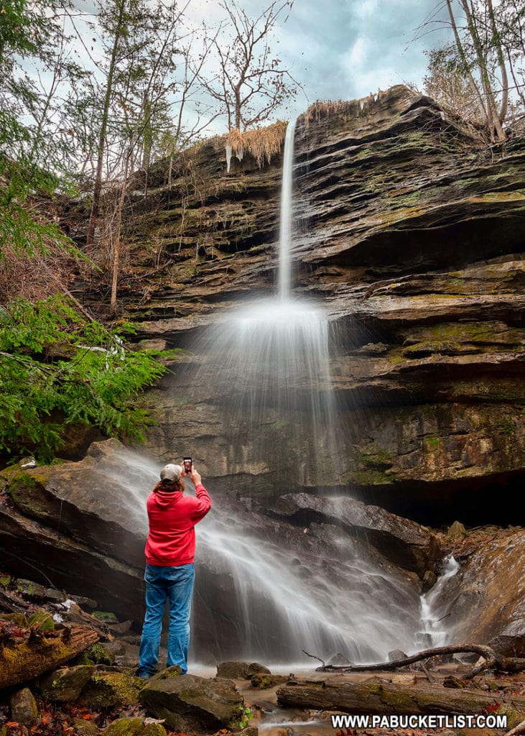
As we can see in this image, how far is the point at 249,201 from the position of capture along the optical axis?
14.6 meters

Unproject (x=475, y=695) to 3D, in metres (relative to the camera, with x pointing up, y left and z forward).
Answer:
(-2.25, -1.46, 3.04)

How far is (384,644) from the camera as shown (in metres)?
5.67

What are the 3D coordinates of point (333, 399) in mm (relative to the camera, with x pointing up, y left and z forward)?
(-680, -1513, 9391)

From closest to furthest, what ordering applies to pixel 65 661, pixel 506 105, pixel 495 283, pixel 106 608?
1. pixel 65 661
2. pixel 106 608
3. pixel 495 283
4. pixel 506 105

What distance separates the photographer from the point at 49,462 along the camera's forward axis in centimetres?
784

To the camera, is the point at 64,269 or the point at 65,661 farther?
the point at 64,269

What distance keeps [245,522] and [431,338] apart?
5161 millimetres

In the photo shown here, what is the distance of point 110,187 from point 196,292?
6.24 meters

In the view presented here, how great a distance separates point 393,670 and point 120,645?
2916 millimetres

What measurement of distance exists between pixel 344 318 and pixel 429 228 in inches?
129

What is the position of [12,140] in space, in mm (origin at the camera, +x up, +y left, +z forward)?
(2800, 3079, 5438)

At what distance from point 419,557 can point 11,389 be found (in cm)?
657

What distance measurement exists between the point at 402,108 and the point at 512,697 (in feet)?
48.2

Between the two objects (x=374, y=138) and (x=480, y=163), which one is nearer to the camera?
(x=480, y=163)

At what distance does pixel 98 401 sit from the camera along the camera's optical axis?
18.4ft

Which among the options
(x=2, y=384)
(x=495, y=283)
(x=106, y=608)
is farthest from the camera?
(x=495, y=283)

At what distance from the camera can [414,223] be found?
10.5 metres

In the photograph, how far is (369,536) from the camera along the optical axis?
7.59 m

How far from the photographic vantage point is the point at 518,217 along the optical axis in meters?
9.61

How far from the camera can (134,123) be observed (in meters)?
13.4

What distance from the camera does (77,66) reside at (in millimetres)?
8523

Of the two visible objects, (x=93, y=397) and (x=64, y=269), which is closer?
(x=93, y=397)
